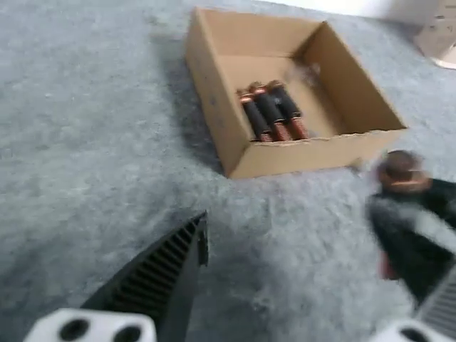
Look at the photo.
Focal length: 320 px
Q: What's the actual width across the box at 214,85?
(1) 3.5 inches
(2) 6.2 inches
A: 2
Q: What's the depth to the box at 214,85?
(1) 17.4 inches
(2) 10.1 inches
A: 2
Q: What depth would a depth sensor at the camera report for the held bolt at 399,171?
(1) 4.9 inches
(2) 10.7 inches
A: 1
